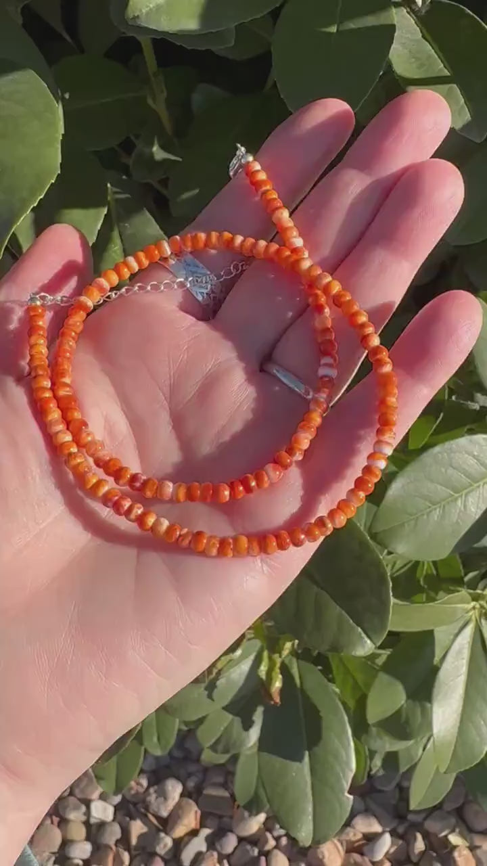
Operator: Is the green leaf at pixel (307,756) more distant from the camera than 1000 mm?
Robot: No.
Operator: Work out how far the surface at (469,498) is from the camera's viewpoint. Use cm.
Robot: Somewhere near 51.3 cm.
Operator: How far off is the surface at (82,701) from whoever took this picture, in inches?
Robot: The camera is 19.0 in from the surface at (82,701).
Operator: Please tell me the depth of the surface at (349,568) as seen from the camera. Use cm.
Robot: I'd estimate 50.2 cm.
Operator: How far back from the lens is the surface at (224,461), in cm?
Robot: Its depth is about 49.7 cm.
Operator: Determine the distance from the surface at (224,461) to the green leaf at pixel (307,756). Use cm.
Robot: approx 17.9 cm
